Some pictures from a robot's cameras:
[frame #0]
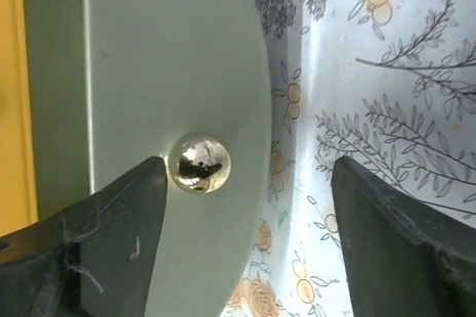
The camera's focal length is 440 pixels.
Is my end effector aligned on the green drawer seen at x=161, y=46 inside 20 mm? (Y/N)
N
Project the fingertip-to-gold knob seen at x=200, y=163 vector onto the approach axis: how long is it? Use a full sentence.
Counting only the direction the gripper points, the gold knob seen at x=200, y=163 is ahead of the jaw tips by 6 mm.
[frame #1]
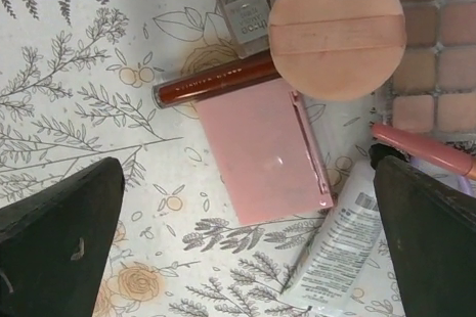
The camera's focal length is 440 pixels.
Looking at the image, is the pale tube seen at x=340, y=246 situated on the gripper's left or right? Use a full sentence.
The side of the gripper that the pale tube seen at x=340, y=246 is on is the right.
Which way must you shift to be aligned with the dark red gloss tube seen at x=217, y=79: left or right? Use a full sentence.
In this image, the dark red gloss tube seen at x=217, y=79 sits on the gripper's left.
